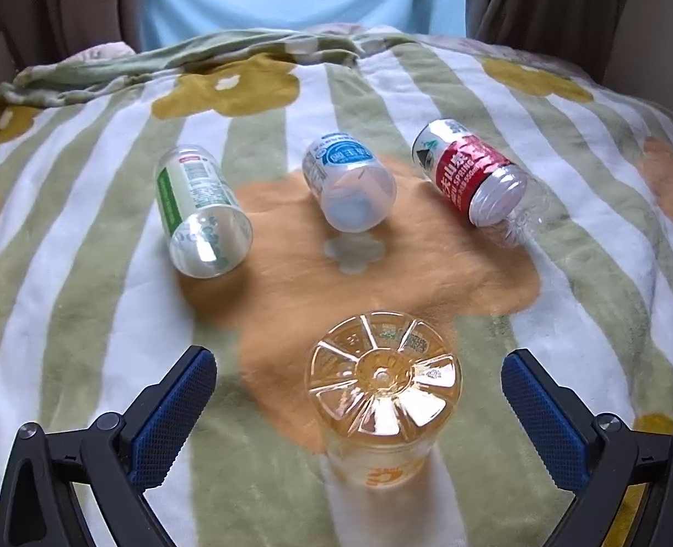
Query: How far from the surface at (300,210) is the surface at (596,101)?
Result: 67.0 cm
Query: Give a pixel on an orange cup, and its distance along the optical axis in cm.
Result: (383,400), 11.2 cm
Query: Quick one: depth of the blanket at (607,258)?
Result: 26.3 cm
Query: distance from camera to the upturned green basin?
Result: Can't see any upturned green basin
